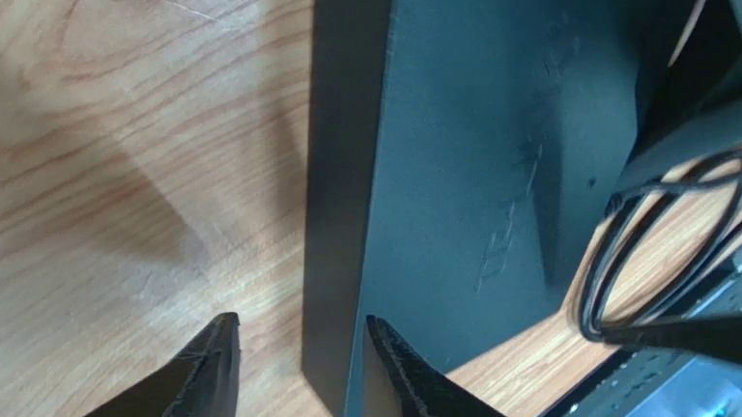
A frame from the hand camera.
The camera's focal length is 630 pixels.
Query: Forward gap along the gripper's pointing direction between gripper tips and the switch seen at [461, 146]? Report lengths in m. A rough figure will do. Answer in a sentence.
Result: Ignoring sideways offset, the switch seen at [461, 146] is ahead of the fingertips along the gripper's axis by 0.03 m.
